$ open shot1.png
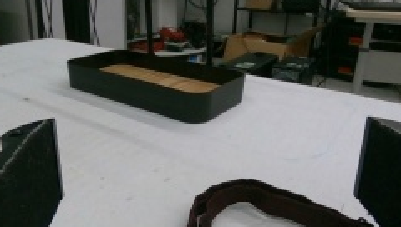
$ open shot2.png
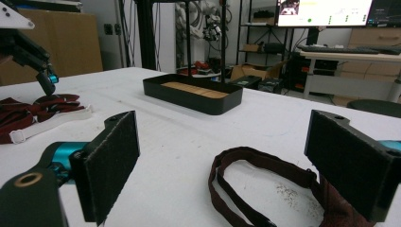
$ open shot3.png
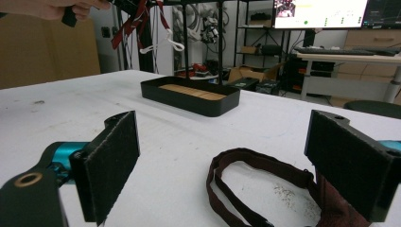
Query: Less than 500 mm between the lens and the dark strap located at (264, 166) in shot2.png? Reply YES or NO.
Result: YES
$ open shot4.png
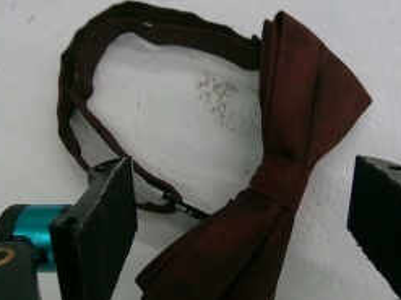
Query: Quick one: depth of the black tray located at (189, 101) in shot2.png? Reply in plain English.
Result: Seen from the camera, the black tray located at (189, 101) in shot2.png lies at a depth of 363 mm.
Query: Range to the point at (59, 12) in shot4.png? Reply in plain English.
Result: The distance from the camera to the point at (59, 12) in shot4.png is 188 mm.
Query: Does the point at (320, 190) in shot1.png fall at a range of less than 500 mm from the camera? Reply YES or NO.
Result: YES
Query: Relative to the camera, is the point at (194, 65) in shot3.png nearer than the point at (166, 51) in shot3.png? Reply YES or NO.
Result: NO
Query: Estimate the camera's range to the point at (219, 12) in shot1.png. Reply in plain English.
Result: Along the camera's viewing axis, the point at (219, 12) in shot1.png is 3457 mm out.
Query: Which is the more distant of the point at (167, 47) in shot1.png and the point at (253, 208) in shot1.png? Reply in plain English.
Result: Comparing the point at (167, 47) in shot1.png with the point at (253, 208) in shot1.png, the object at greater depth is the point at (167, 47) in shot1.png.
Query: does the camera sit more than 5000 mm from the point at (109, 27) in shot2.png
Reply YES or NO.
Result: NO
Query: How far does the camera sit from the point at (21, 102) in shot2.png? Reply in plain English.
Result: The distance between the camera and the point at (21, 102) in shot2.png comes out to 357 mm.
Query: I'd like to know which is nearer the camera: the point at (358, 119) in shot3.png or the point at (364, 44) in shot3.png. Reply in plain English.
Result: In the depth comparison of the point at (358, 119) in shot3.png and the point at (364, 44) in shot3.png, the closer one is the point at (358, 119) in shot3.png.
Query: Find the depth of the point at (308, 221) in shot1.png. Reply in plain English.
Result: Measured from the camera, the point at (308, 221) in shot1.png is 206 mm away.
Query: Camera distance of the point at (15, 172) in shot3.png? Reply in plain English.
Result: Measured from the camera, the point at (15, 172) in shot3.png is 205 mm away.
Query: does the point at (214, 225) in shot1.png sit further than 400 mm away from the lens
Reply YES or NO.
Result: NO
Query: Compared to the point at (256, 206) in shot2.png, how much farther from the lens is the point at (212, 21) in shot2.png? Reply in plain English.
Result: The distance from the camera to the point at (212, 21) in shot2.png exceeds that to the point at (256, 206) in shot2.png by 2794 mm.
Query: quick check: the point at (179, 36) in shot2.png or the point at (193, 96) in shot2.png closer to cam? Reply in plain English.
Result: Between the point at (179, 36) in shot2.png and the point at (193, 96) in shot2.png, the one more in the foreground is the point at (193, 96) in shot2.png.
